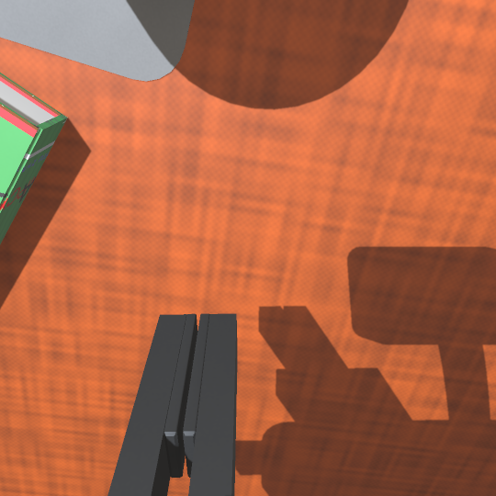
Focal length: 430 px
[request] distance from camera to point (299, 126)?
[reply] Estimated at 14.3 centimetres.
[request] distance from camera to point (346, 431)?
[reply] Estimated at 21.3 centimetres.
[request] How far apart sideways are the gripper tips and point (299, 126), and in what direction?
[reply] Should be 3.0 centimetres right.
